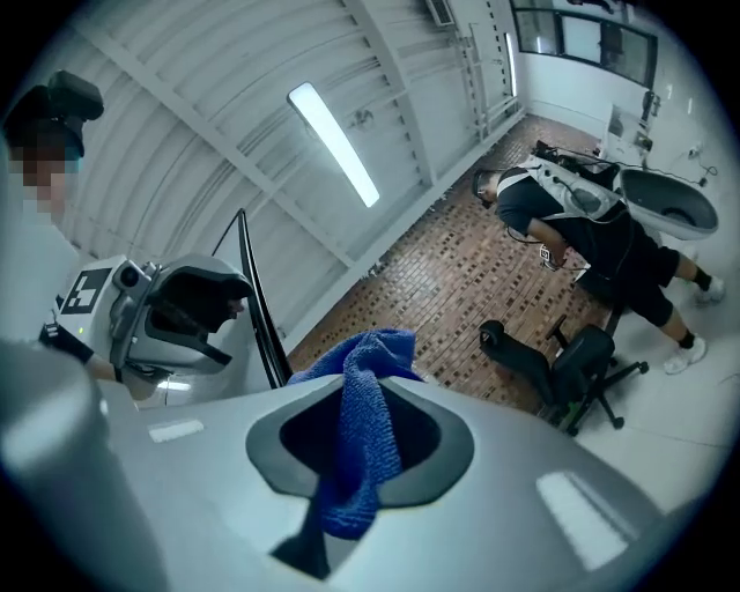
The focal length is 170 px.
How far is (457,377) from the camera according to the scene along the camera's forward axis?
4.195ft

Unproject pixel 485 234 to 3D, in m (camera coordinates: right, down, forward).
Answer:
(1.238, -0.604, 1.588)

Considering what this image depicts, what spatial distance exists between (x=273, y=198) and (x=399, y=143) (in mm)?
1547

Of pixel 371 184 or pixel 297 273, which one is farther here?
pixel 297 273

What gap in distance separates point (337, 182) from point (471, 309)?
1.76 metres

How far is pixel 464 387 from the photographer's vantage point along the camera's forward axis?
1.23 meters

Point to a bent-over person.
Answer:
[590,231]

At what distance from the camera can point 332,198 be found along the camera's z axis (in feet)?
5.49

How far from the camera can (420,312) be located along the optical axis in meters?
1.62

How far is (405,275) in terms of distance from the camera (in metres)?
1.83

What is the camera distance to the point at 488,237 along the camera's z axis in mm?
1560

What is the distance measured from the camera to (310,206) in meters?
1.59

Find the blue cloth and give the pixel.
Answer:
(367,422)

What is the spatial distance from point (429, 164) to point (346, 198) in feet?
3.88

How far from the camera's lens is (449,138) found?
1.86 metres

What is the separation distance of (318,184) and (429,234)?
1282 millimetres

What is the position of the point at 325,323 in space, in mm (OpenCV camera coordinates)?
(-481, 369, 2054)

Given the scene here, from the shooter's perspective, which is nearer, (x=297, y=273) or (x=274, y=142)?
(x=274, y=142)

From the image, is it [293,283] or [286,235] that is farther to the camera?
[293,283]
